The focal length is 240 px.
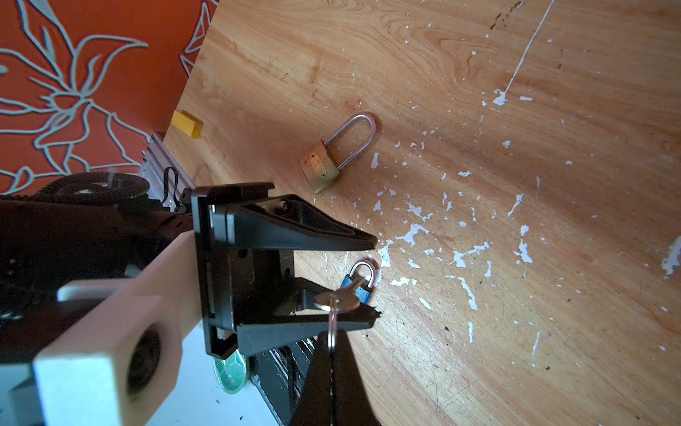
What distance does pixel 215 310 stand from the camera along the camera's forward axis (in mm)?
143

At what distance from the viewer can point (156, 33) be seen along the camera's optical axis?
1.632 feet

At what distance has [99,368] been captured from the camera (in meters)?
0.07

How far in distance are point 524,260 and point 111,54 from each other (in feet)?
2.42

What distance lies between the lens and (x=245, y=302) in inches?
5.79

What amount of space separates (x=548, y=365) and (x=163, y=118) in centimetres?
79.2

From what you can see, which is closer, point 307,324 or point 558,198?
point 307,324

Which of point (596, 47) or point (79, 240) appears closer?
point (79, 240)

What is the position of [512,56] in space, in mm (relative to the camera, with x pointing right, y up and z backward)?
(182, 141, -240)

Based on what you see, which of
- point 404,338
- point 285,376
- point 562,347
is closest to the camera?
point 562,347

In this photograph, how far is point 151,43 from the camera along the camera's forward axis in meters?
0.50

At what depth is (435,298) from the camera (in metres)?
0.26

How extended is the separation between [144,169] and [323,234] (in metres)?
0.67

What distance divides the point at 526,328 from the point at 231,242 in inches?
10.44

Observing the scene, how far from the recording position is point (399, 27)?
301mm

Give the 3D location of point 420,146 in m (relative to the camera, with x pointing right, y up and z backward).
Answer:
(0.103, 0.065, -0.278)

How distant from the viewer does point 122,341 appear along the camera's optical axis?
0.07 meters

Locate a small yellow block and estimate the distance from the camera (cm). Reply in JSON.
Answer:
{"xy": [187, 123], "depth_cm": 49.3}
